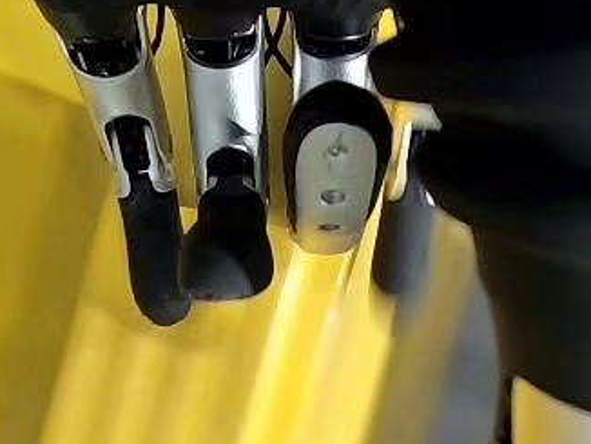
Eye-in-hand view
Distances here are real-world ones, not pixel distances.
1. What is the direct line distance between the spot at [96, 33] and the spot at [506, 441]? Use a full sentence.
As the crow flies, the spot at [96, 33] to the spot at [506, 441] is 10.5 centimetres.
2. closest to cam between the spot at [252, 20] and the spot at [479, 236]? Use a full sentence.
Comparing how far the spot at [252, 20] and the spot at [479, 236] are from the camera, the nearer is the spot at [479, 236].
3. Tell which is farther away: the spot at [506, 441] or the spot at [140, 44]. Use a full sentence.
Of the pair the spot at [506, 441] and the spot at [140, 44], the one farther out is the spot at [140, 44].
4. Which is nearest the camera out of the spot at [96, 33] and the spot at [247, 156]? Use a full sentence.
Between the spot at [96, 33] and the spot at [247, 156], the one that comes first in depth is the spot at [96, 33].
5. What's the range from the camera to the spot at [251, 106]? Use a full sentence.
In this image, the depth of the spot at [251, 106] is roughly 13.6 centimetres.
